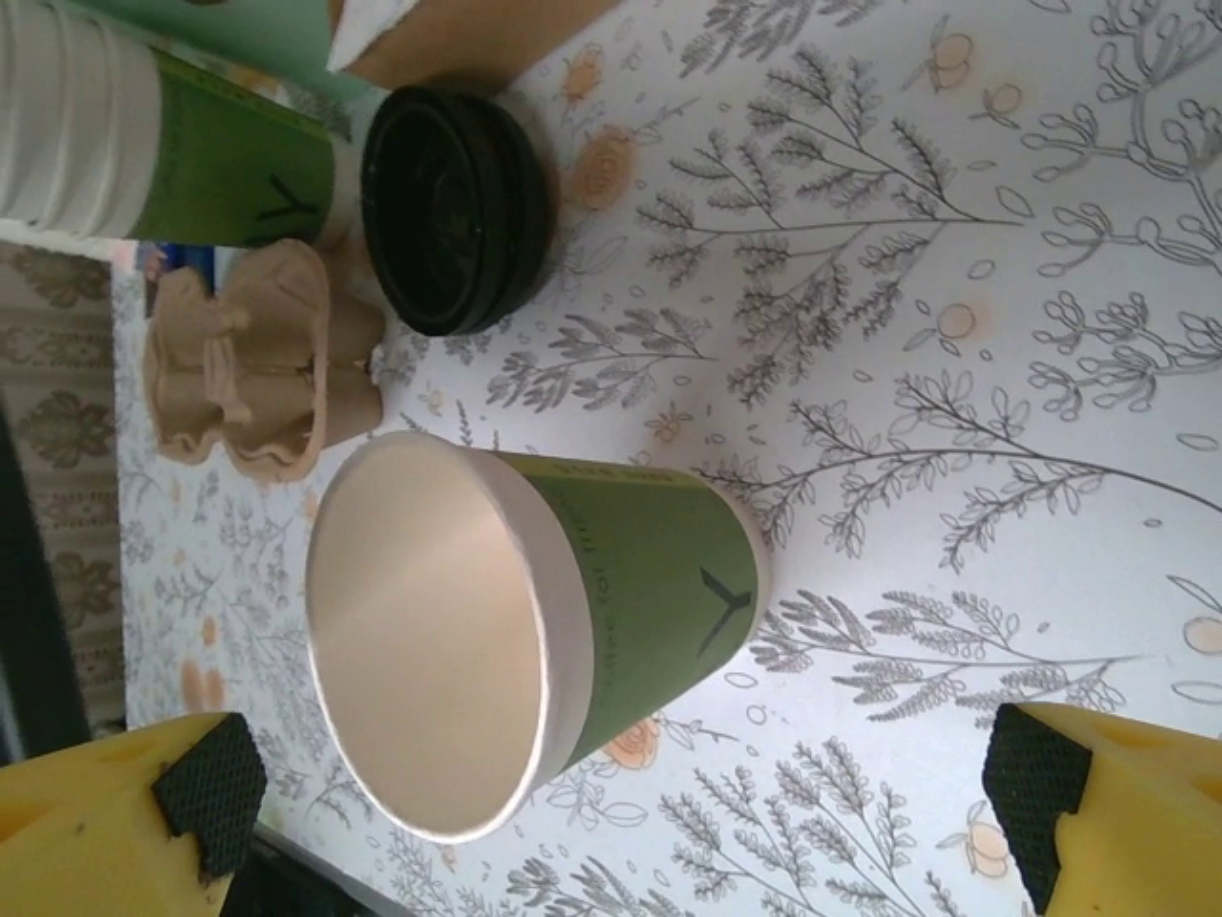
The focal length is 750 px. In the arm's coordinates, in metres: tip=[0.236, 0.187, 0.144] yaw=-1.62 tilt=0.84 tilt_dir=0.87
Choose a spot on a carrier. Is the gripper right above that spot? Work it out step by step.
Carrier: pixel (268, 363)
Going straight down, the gripper lands at: (960, 603)
Offset right in the image ≈ -0.320 m
Offset up in the image ≈ 0.095 m
Image right, in the arm's axes = (cos(yaw), sin(yaw)) = (cos(-1.62), sin(-1.62)) = (-0.049, -0.999)
Image up, in the arm's axes = (-sin(yaw), cos(yaw)) = (0.999, -0.049)
Move = offset right × image right + offset up × image up = -0.320 × (-0.049, -0.999) + 0.095 × (0.999, -0.049) = (0.111, 0.315) m
Target = tip + move = (0.236, 0.187) + (0.111, 0.315) = (0.347, 0.502) m
Length of the move = √(0.111² + 0.315²) = 0.334 m
Lined up (within 0.02 m)? 0.334 ≥ 0.02, so no
